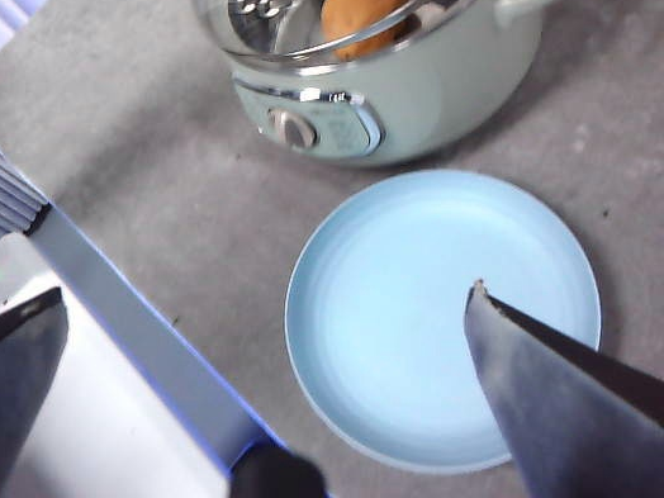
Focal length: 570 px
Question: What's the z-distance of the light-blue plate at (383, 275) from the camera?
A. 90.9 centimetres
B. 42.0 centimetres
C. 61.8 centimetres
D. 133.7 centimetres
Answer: B

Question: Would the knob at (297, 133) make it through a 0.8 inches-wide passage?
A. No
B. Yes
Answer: A

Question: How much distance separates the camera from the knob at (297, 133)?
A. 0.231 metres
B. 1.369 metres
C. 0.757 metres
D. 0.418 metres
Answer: D

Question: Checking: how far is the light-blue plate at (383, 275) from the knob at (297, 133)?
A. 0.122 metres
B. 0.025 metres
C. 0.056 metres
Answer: A

